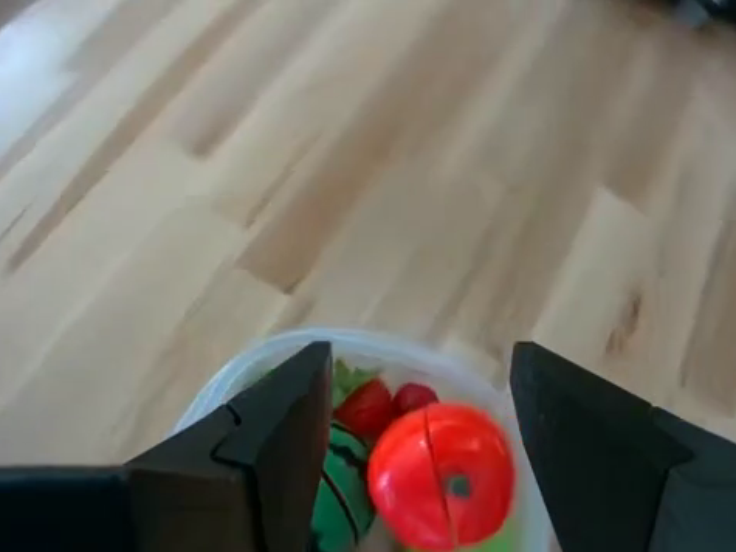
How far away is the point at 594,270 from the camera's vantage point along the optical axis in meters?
0.313

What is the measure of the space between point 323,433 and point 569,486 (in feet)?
0.144

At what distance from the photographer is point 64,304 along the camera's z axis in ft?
0.901

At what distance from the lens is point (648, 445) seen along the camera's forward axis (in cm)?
6.2

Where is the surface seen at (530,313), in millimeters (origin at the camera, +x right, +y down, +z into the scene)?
(98, 23, 299)

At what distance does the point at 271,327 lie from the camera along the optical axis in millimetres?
282

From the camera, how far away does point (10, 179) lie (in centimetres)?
29.3

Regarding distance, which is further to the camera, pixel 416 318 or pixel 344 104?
pixel 344 104

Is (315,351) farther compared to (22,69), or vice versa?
(22,69)

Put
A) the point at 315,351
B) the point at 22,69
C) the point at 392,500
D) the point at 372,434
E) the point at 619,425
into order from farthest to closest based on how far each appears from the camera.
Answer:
the point at 22,69
the point at 372,434
the point at 392,500
the point at 315,351
the point at 619,425

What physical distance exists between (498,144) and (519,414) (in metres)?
0.268

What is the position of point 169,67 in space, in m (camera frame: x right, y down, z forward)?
(-0.127, -0.134, 0.328)

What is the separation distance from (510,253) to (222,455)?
10.79 inches

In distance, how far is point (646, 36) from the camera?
1.249 ft

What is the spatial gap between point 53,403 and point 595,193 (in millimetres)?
344

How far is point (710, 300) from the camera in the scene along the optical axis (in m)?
0.315

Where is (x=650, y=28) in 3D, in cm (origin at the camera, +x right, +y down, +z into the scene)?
(22.1, -19.4, 38.3)

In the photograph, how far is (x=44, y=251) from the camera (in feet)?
0.927

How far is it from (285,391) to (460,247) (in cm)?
24.2

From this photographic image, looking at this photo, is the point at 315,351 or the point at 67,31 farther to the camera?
the point at 67,31

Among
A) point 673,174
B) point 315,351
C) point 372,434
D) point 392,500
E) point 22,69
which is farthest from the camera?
point 673,174

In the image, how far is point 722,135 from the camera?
35.8 cm

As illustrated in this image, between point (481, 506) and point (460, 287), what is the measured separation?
0.468 ft
